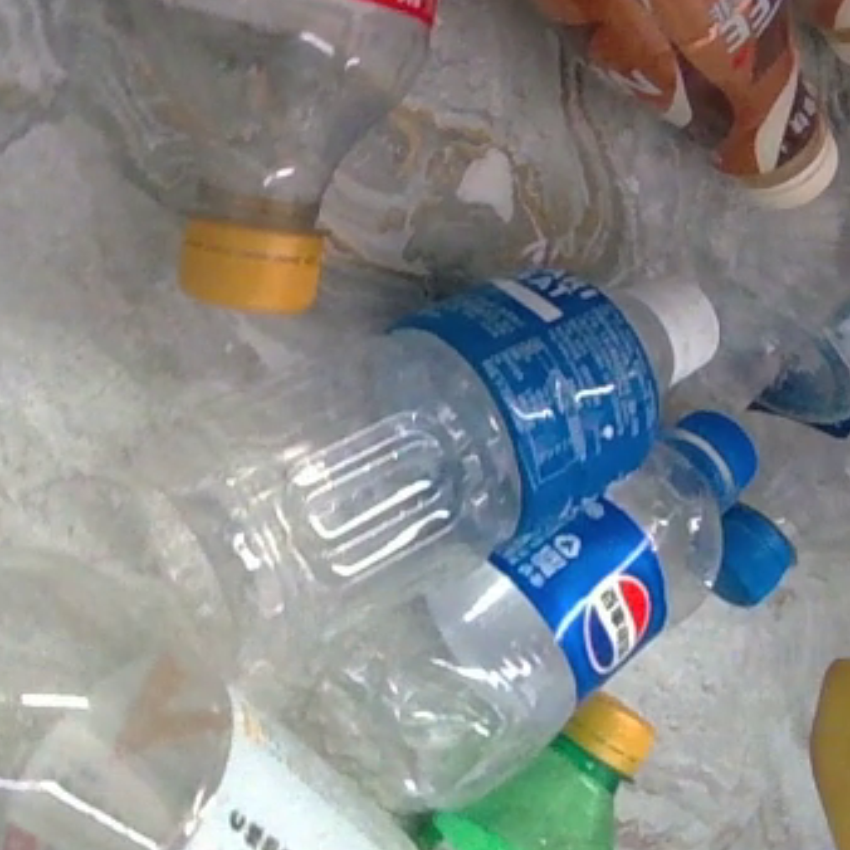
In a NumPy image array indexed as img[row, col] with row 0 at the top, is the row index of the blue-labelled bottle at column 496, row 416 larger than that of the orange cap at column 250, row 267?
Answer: Yes
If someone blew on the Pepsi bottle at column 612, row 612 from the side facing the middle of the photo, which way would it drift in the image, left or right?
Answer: Right
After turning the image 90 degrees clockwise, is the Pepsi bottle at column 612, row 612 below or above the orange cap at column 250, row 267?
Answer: Below
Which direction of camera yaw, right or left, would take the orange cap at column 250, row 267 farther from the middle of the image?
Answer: Right
